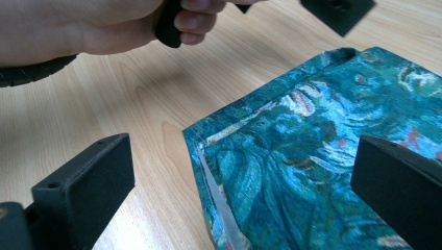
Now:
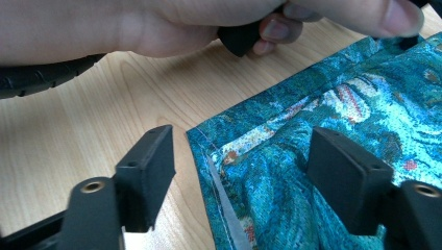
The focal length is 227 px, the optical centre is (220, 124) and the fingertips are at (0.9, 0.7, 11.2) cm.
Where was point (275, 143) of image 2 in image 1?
[240, 131]
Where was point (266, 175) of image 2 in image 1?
[231, 150]
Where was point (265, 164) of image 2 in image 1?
[231, 144]
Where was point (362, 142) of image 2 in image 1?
[308, 129]
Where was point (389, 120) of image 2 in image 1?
[328, 112]
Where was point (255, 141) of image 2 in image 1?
[230, 133]
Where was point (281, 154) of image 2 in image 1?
[243, 137]
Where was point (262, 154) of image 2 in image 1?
[230, 138]
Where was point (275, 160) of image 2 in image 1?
[239, 142]
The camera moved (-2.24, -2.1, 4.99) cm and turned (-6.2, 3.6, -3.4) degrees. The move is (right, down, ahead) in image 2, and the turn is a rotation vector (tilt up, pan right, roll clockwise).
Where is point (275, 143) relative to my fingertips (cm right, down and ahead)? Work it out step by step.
Match in image 1: (240, 131)
Lens distortion: small
Without the rotation = (240, 131) rotated by (6.2, -3.6, 3.4) degrees = (226, 107)
Disparity in x = 226 - 275 = -49 px
Pixels from centre = 226 - 220 = 6 px
Depth = (focal length × move right - pixels from centre × move ahead) / disparity = (227 × (-2.24) - 6 × 4.99) / (-49) = (-508.48 - 29.94) / (-49) = -538.42 / (-49) = 11.0 cm
Right of the camera = (x - centre x) × depth / focal length = (275 - 220) × 11.0 / 227 = 2.7 cm
Down from the camera = (y - centre y) × depth / focal length = (143 - 124) × 11.0 / 227 = 0.9 cm
Offset = (right, down, depth) - fingertips = (2.7, 0.9, 11.0) - (0.9, 0.7, 11.2) = (1.8, 0.2, -0.2) cm
Would the fingertips close on that exact spot? yes
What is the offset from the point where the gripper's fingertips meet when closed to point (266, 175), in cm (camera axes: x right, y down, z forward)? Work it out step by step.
Match in image 1: (231, 150)
Lens distortion: small
Without the rotation = (231, 150) rotated by (6.2, -3.6, 3.4) degrees = (216, 125)
Disparity in x = 216 - 266 = -50 px
Pixels from centre = 216 - 220 = -4 px
Depth = (focal length × move right - pixels from centre × move ahead) / disparity = (227 × (-2.24) - (-4) × 4.99) / (-50) = (-508.48 - (-19.96)) / (-50) = -488.52 / (-50) = 9.8 cm
Right of the camera = (x - centre x) × depth / focal length = (266 - 220) × 9.8 / 227 = 2.0 cm
Down from the camera = (y - centre y) × depth / focal length = (175 - 124) × 9.8 / 227 = 2.2 cm
Offset = (right, down, depth) - fingertips = (2.0, 2.2, 9.8) - (0.9, 0.7, 11.2) = (1.1, 1.5, -1.4) cm
Would the fingertips close on that exact spot? yes
